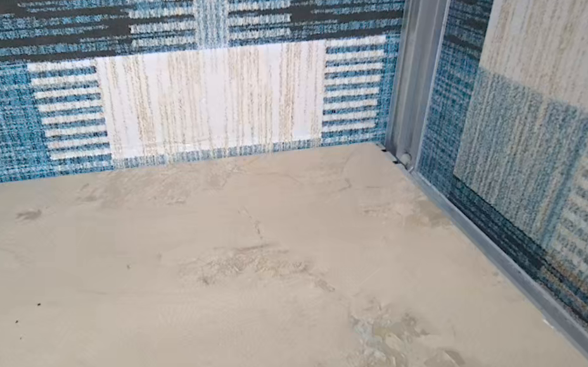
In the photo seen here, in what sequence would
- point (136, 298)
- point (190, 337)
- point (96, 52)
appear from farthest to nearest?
1. point (96, 52)
2. point (136, 298)
3. point (190, 337)

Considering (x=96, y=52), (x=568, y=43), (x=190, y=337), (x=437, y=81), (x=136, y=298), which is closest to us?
(x=190, y=337)

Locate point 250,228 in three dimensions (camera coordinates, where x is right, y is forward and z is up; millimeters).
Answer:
(-41, 374, -38)

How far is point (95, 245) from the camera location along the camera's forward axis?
34.0cm

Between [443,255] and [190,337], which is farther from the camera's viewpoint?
[443,255]

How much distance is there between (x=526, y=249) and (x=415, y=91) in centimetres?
20.5

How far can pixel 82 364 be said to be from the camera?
245 mm

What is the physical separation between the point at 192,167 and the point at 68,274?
0.605ft

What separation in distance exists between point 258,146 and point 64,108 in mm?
228

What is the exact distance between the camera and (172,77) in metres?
0.465

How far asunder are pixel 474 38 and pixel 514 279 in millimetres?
228

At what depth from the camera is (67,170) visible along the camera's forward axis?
0.472 meters

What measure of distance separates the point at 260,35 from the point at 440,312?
0.319 m

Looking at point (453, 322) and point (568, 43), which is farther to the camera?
point (568, 43)

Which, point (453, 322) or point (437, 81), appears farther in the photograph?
point (437, 81)

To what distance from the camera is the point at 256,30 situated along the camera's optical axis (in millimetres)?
470

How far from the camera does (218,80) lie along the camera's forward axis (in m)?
0.481

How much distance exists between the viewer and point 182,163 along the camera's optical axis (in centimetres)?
46.7

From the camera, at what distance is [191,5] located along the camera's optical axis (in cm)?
44.0

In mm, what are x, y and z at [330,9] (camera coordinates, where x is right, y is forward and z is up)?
(35, 483, 178)

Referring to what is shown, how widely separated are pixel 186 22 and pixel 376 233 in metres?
0.279

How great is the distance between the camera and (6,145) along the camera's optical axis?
0.440 meters

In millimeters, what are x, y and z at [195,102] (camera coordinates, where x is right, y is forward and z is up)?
(-117, 484, 87)
